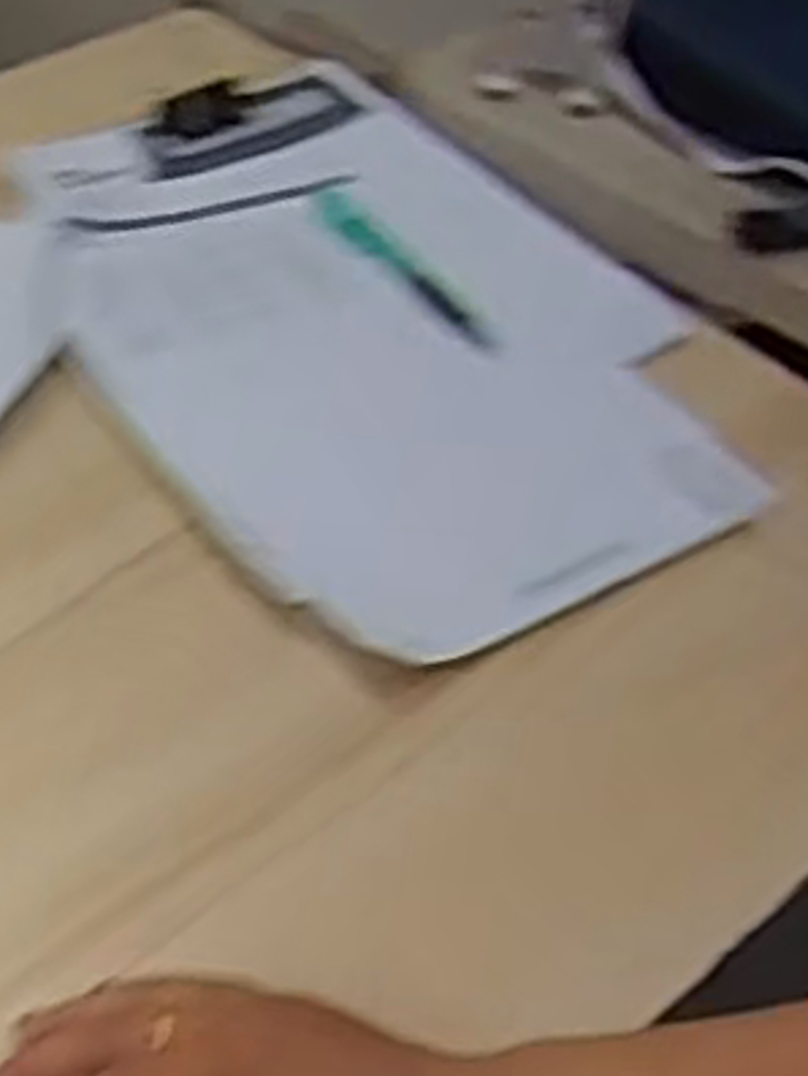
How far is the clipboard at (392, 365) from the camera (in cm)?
82.0
